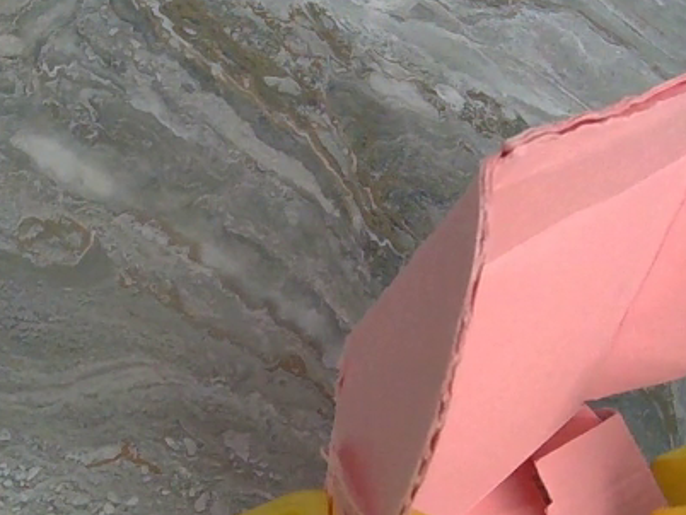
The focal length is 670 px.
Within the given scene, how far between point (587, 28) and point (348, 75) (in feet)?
0.689

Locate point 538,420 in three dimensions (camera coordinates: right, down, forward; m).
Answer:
(0.055, 0.046, 0.191)

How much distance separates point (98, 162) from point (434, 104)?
16.5 cm

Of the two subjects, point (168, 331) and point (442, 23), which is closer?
point (168, 331)

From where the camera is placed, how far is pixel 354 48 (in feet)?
0.990

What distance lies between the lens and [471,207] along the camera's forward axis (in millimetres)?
72

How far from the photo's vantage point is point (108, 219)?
21.1 cm

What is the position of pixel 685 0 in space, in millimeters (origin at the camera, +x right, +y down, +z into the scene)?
(260, -196, 523)

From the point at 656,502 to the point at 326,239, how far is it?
151mm

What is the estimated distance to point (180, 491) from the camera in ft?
0.634

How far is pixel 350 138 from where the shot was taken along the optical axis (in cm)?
28.1

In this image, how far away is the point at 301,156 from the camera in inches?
10.36

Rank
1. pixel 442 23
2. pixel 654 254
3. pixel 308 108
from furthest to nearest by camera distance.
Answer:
pixel 442 23 > pixel 308 108 > pixel 654 254

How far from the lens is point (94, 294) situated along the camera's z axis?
20.0 centimetres

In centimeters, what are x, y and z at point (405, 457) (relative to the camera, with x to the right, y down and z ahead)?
(0.6, 2.1, 6.8)

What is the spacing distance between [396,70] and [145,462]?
0.677 ft

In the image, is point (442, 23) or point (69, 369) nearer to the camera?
point (69, 369)

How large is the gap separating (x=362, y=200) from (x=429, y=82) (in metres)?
0.084

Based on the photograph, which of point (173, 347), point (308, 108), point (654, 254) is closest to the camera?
point (654, 254)

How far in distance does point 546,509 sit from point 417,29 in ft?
0.737

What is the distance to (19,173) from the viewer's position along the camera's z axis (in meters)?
0.201

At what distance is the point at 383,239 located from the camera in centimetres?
27.1

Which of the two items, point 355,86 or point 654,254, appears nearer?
point 654,254
